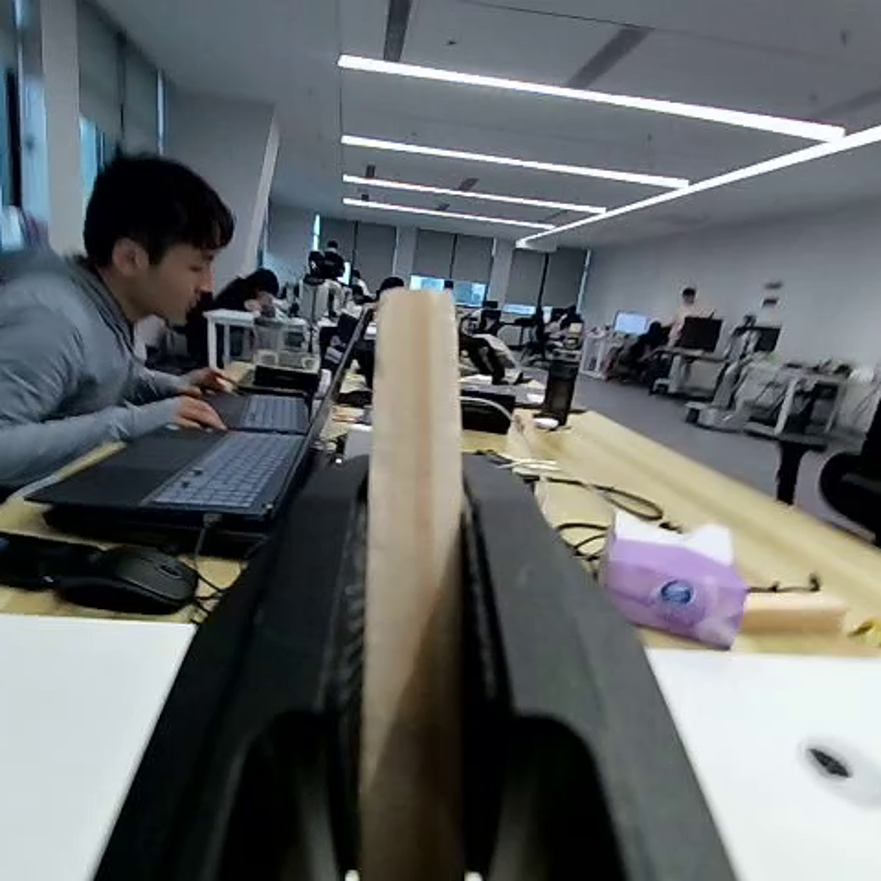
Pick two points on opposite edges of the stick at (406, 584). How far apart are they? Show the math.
Physical size ~ 1.2 cm
Opposite edges: (366, 584), (459, 584)
Size in the image = 459 - 366 = 93 px
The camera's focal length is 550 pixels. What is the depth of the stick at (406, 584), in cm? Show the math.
Distance from the camera = focal length * physical size / size in the image = 550 * 1.2 / 93 = 7.1 cm
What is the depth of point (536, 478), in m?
1.05
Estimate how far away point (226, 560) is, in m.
0.58
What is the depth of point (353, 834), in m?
0.06
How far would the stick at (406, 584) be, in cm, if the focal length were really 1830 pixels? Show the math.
Distance from the camera = focal length * physical size / size in the image = 1830 * 1.2 / 93 = 23.6 cm
